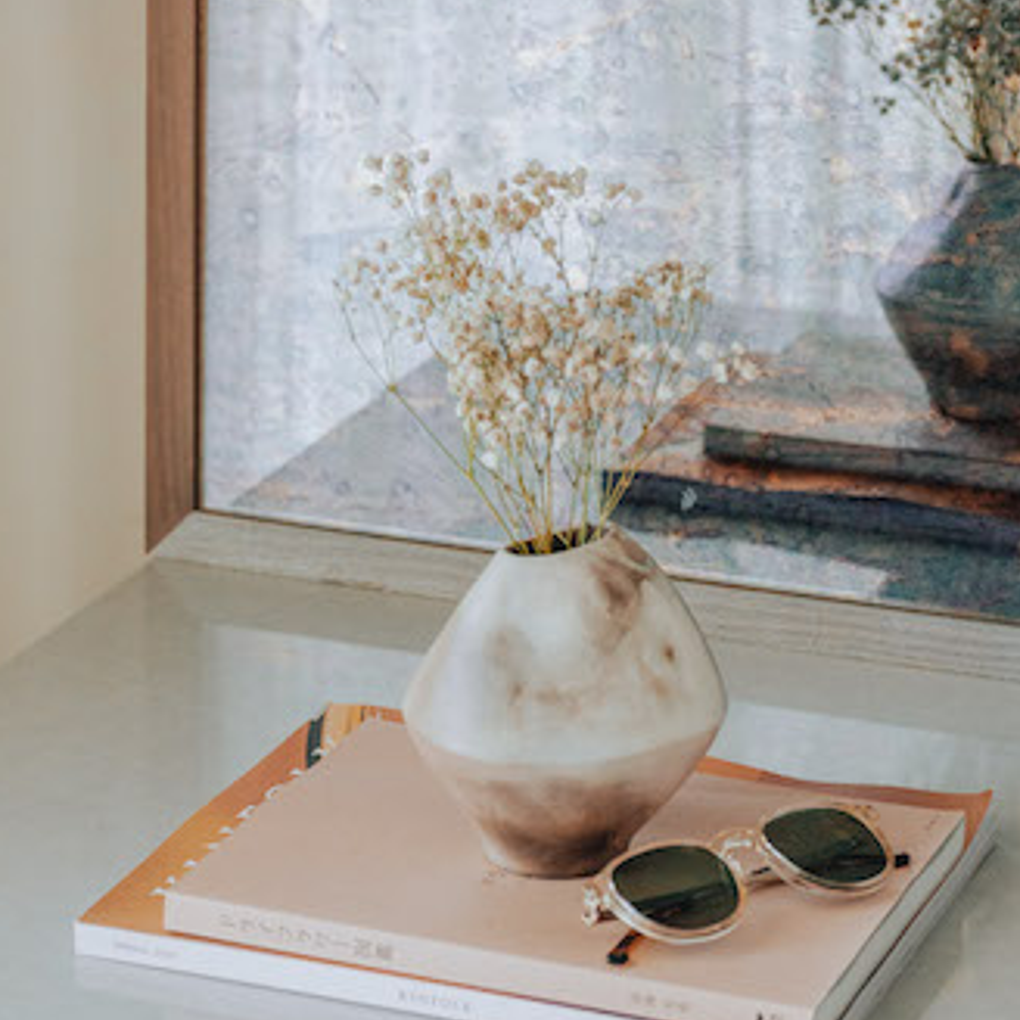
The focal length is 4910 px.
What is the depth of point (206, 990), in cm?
218.3
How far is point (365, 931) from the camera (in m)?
2.166
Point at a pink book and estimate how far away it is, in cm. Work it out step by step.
Position in the image: (536, 937)
Opposite edges: (125, 881), (915, 918)
Size in the image = √((915 − 125)² + (918 − 881)²) = 791 px
True size ≈ 35.3 cm
Depth = focal length × true size / size in the image = 4910 × 35.3 / 791 = 219.1 cm
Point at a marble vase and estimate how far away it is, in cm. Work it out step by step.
Position in the image: (567, 704)
Opposite edges: (508, 866), (623, 536)
Size in the image = √((623 − 508)² + (866 − 536)²) = 349 px
True size ≈ 15.5 cm
Depth = focal length × true size / size in the image = 4910 × 15.5 / 349 = 218.1 cm
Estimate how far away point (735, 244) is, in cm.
260.7
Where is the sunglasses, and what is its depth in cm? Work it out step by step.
Position in the image: (719, 875)
Opposite edges: (586, 915), (881, 838)
Size in the image = √((881 − 586)² + (915 − 838)²) = 305 px
True size ≈ 13.4 cm
Depth = focal length × true size / size in the image = 4910 × 13.4 / 305 = 215.7 cm
